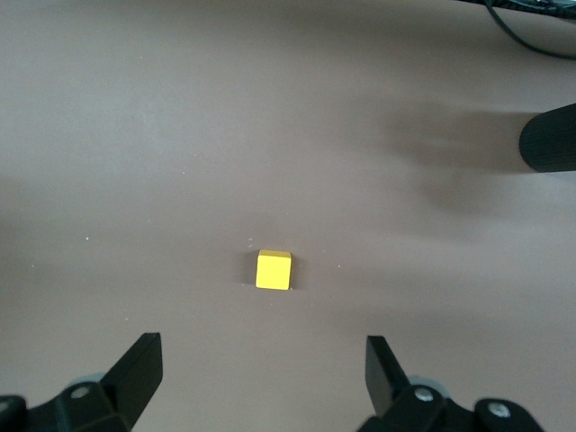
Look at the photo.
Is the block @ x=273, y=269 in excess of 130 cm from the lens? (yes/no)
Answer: No
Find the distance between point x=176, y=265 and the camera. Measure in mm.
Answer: ~572 mm
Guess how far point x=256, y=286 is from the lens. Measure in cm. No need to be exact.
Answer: ~58 cm
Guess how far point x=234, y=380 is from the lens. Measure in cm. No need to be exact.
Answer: ~59 cm
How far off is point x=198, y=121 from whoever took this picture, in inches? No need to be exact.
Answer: ~22 in
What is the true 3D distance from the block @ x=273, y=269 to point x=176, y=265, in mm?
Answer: ~166 mm
